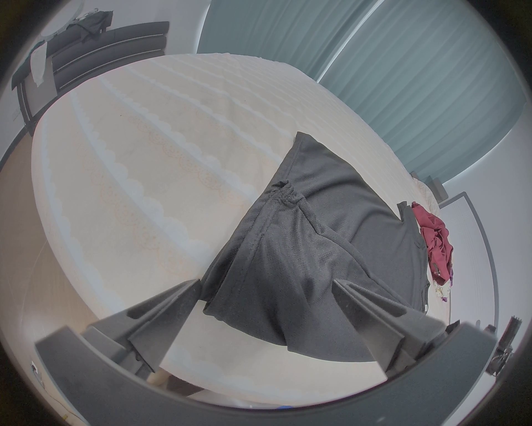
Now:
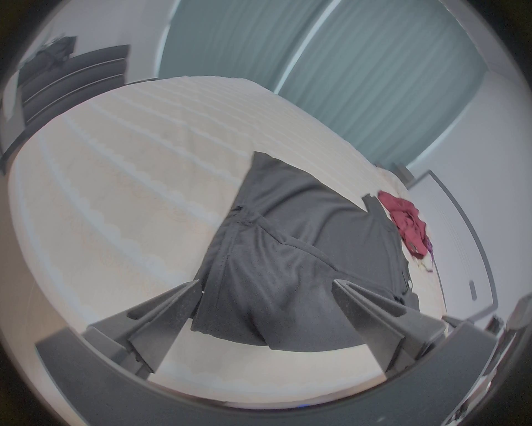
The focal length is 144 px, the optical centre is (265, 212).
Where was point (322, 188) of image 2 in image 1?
[362, 185]
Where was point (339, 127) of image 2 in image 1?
[379, 128]
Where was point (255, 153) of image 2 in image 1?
[299, 133]
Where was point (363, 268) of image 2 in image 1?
[390, 279]
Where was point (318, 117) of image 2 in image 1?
[359, 114]
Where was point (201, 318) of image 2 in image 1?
[218, 301]
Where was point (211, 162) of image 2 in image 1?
[252, 135]
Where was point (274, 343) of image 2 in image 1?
[293, 344]
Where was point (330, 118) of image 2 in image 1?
[371, 117]
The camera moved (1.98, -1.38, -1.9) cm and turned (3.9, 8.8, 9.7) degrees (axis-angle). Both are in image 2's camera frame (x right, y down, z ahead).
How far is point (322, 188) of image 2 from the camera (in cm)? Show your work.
In image 1: (362, 185)
Lens distortion: too large to triangulate
Estimated depth ≈ 31.9 cm
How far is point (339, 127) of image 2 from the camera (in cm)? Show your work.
In image 1: (379, 128)
Lens distortion: too large to triangulate
Estimated depth ≈ 130.3 cm
